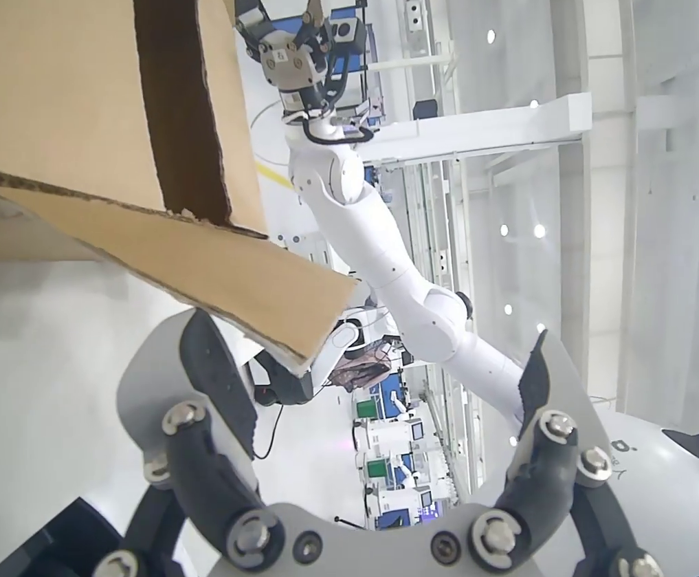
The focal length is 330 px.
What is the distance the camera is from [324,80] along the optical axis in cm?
42.3

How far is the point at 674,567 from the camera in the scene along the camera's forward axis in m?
0.208

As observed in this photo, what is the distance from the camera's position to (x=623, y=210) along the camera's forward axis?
213.37 inches

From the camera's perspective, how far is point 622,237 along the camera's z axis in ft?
17.716

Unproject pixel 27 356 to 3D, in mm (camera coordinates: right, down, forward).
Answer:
(-253, 52, 259)

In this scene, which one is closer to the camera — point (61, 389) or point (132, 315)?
point (61, 389)

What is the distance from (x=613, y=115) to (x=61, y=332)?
7.678 m

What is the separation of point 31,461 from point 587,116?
7.675 metres

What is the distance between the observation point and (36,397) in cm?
25.9

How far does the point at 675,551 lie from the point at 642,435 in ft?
0.469

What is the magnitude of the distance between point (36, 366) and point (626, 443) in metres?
0.574

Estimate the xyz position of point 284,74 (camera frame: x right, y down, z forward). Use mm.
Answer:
(-79, -256, 413)

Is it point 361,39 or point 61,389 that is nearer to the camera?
point 61,389

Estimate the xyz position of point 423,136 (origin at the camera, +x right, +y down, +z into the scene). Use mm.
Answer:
(1428, -2936, 6444)

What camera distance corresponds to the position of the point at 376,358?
2.559m

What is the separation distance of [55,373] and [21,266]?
90 mm

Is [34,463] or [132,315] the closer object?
[34,463]

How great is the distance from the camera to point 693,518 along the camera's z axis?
22.9cm

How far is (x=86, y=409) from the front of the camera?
0.298 m

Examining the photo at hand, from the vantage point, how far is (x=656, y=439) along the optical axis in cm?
32.4

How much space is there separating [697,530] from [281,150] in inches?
157.45
